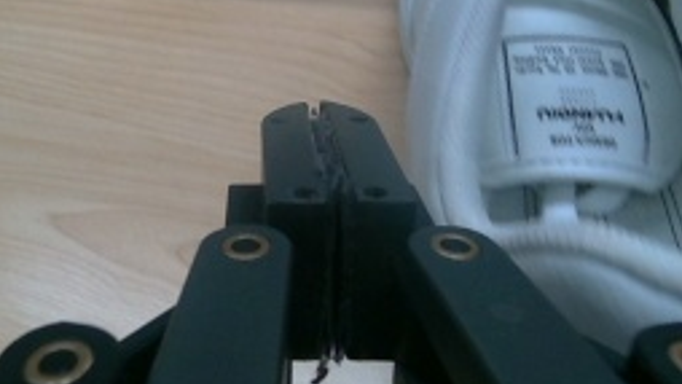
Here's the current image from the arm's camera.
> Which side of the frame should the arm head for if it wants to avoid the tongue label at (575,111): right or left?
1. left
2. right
1. left
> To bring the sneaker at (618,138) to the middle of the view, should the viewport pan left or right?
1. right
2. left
1. right
